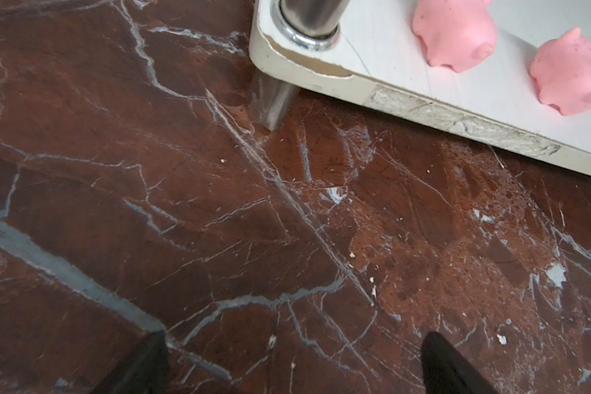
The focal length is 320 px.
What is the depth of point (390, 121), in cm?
22.9
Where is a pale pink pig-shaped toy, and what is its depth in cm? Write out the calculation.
Location: (454, 27)
Opposite edges: (415, 11), (497, 32)
Apparent size = sqrt((497 - 415)**2 + (32 - 11)**2) = 85 px
True size ~ 3.8 cm
Depth = focal length * true size / apparent size = 320 * 3.8 / 85 = 14.3 cm
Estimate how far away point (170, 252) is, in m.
0.142
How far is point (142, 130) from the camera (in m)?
0.160
